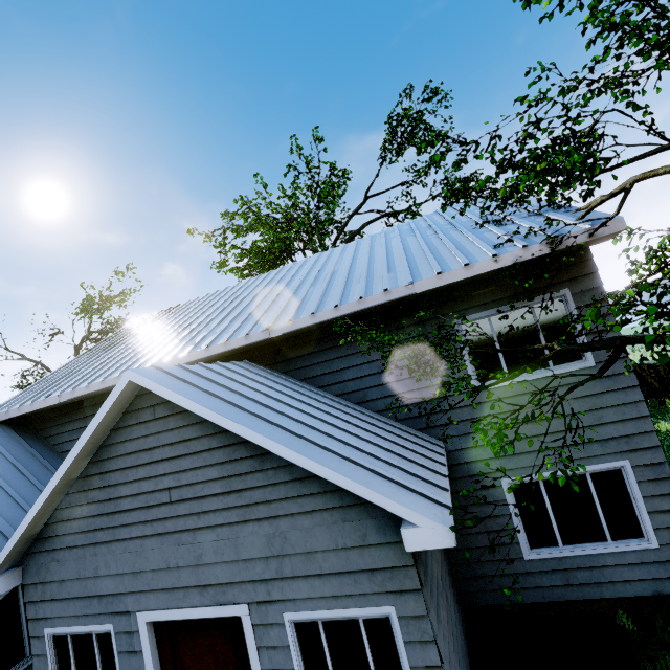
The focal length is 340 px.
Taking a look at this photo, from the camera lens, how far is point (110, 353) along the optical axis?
34.6ft

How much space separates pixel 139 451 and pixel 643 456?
7829 mm

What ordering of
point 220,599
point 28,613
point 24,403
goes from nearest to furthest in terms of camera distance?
point 220,599
point 28,613
point 24,403

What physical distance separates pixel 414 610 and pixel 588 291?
5600 millimetres

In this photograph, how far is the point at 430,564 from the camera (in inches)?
169

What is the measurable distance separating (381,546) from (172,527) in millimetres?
2801

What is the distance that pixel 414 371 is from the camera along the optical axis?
240 inches

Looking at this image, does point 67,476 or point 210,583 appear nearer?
point 210,583

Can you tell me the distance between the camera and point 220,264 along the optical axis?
1029 inches

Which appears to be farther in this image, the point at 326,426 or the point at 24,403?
the point at 24,403

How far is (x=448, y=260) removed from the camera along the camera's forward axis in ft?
21.1

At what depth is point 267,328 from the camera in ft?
22.5

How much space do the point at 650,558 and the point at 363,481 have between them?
5494 mm

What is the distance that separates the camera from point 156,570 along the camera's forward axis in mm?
4488

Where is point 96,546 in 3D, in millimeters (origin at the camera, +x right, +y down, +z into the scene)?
(-3419, 3043, 4809)

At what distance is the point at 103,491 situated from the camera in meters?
4.82

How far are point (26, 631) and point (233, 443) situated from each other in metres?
7.07

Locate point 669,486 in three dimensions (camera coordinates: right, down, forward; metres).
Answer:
(5.37, 2.43, 5.38)

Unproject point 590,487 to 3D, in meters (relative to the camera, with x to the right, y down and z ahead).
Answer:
(4.35, 2.59, 5.70)

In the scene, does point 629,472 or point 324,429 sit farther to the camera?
point 629,472

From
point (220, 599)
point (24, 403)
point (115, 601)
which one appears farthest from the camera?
point (24, 403)

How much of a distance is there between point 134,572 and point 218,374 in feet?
9.49

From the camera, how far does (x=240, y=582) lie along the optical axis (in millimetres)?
4137
